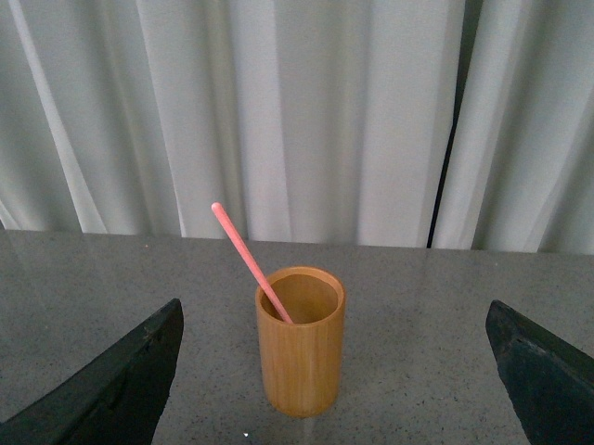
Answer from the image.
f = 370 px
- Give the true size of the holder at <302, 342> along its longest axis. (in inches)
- I make the holder at <302, 342> about 5.8in.
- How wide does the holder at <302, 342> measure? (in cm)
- I'd estimate 7.4cm.
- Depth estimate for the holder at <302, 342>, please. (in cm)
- Somewhere near 30.3cm.
